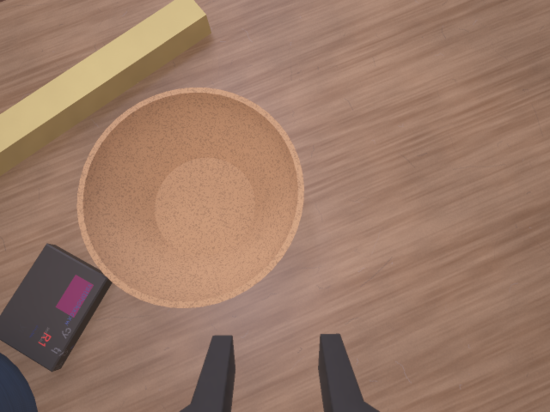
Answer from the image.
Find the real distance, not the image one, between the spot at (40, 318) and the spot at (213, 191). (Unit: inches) 4.4 in
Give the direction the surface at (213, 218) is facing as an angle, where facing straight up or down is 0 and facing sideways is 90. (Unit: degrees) 0°
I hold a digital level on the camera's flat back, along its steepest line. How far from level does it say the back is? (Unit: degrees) 13°
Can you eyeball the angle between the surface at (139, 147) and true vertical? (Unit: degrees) 37°
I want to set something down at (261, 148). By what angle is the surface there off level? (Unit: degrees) 53°
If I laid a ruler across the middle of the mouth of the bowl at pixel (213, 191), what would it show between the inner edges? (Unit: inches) 4.1 in
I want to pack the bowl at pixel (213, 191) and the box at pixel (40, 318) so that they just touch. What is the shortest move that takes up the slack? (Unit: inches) 0.9 in
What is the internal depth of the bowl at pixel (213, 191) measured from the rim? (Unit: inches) 1.3 in
